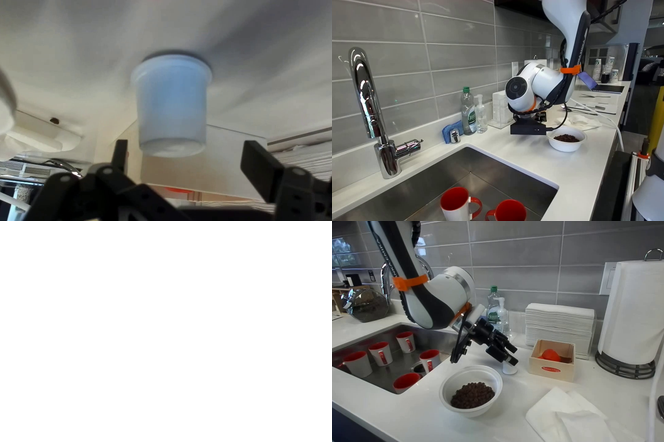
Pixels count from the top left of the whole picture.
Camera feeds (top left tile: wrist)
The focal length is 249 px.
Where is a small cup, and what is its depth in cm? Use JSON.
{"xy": [171, 104], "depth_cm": 13.6}
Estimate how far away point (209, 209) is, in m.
0.096
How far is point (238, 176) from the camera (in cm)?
24.4
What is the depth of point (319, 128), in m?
0.218
